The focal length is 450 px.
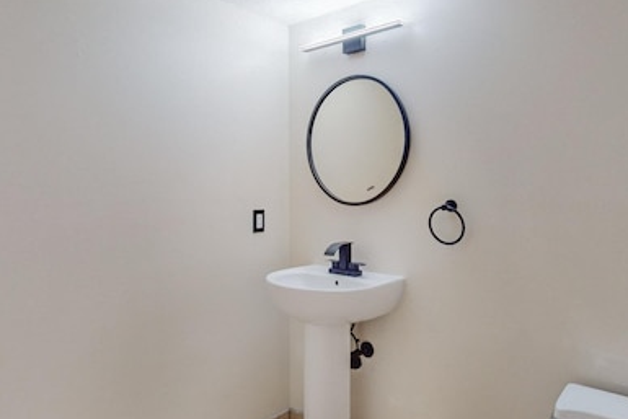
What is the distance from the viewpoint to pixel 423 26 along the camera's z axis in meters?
1.87

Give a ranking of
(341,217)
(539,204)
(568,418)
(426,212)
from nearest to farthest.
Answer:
(568,418) → (539,204) → (426,212) → (341,217)

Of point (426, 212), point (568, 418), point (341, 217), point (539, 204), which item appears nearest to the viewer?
point (568, 418)

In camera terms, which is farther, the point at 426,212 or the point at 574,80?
the point at 426,212

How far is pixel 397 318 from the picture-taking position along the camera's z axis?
2.04m

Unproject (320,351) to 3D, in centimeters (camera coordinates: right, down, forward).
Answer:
(4, 61, 202)

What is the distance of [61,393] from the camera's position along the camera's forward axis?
1.85m

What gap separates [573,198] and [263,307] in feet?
5.34

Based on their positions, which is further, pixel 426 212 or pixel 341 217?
pixel 341 217

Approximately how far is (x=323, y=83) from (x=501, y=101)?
3.25 feet

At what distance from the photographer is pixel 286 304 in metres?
1.96

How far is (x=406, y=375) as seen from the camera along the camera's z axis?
202cm

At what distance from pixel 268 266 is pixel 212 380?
0.60 meters

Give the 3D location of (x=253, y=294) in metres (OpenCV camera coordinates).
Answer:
(-0.29, 0.43, 2.43)

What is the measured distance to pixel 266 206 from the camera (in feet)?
8.12

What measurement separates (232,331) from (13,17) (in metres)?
1.57

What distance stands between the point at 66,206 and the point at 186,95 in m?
0.68

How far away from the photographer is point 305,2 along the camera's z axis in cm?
219

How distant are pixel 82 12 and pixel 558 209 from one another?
1.93 metres

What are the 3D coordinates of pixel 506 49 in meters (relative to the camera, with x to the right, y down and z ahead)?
(0.75, -0.62, 1.61)

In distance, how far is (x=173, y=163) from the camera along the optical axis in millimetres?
2111

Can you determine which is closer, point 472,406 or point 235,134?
point 472,406

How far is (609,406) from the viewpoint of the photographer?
4.27 feet
